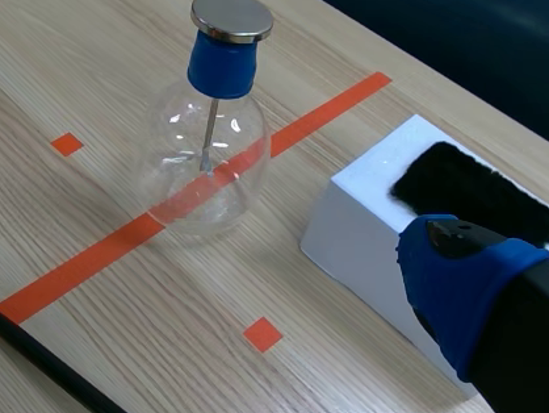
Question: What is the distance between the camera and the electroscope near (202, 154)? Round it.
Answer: around 32 centimetres

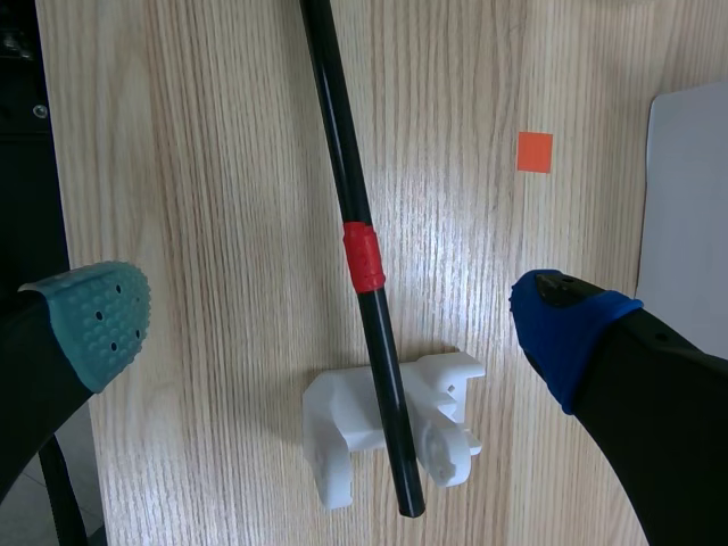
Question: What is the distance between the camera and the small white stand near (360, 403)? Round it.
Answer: around 19 centimetres

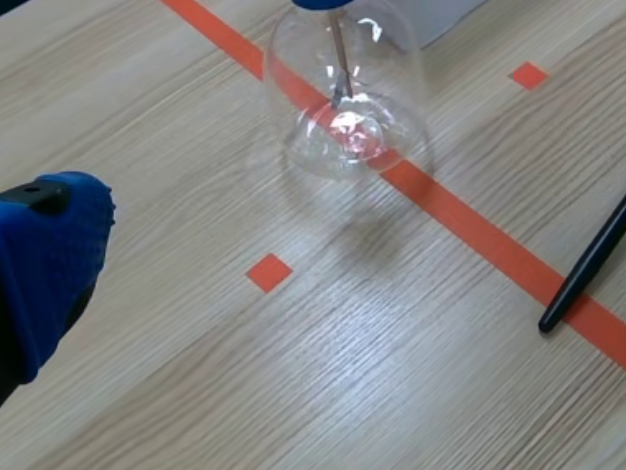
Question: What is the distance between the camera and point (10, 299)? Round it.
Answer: around 9 centimetres

